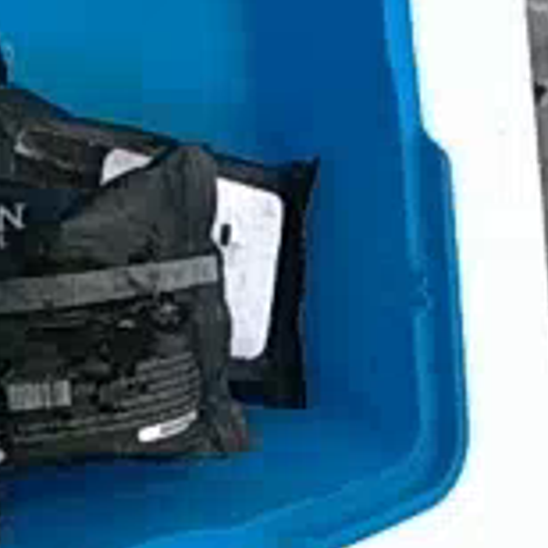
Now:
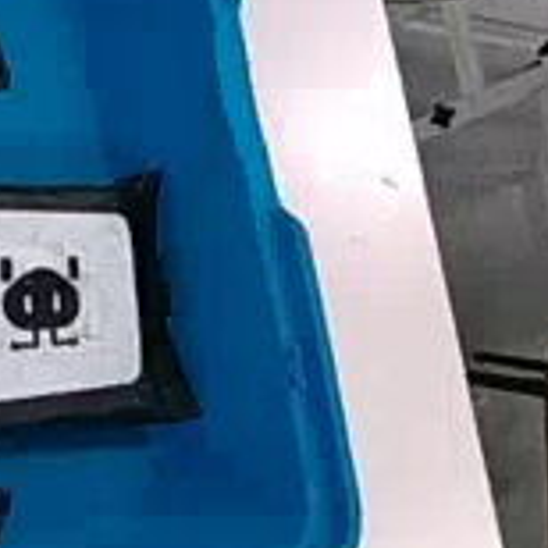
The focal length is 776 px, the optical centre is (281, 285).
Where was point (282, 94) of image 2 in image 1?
[415, 32]
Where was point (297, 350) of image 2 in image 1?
[426, 271]
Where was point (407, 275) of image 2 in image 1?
[510, 231]
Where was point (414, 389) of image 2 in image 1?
[504, 343]
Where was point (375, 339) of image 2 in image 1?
[473, 288]
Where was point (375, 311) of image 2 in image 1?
[476, 260]
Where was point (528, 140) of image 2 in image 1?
out of view
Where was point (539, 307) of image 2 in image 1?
out of view
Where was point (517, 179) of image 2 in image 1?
out of view
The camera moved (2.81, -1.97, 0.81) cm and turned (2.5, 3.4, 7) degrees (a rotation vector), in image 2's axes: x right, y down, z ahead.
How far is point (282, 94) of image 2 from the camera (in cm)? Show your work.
Match in image 1: (415, 32)
Lens distortion: small
Corrected for the turn = (415, 32) rotated by (-2.5, -3.4, -7) degrees = (338, 59)
Shift in x = 338 − 282 = 56 px
Pixels from centre = 338 − 281 = 57 px
Depth = (focal length × move right − pixels from centre × move ahead) / shift = (776 × 2.81 − 57 × 0.81) / 56 = (2180.56 − 46.17) / 56 = 2134.39 / 56 = 38.1 cm
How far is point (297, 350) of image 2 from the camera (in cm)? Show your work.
Match in image 1: (426, 271)
Lens distortion: small
Corrected for the turn = (426, 271) rotated by (-2.5, -3.4, -7) degrees = (378, 290)
Shift in x = 378 − 297 = 81 px
Pixels from centre = 378 − 281 = 97 px
Depth = (focal length × move right − pixels from centre × move ahead) / shift = (776 × 2.81 − 97 × 0.81) / 81 = (2180.56 − 78.57) / 81 = 2101.99 / 81 = 26.0 cm
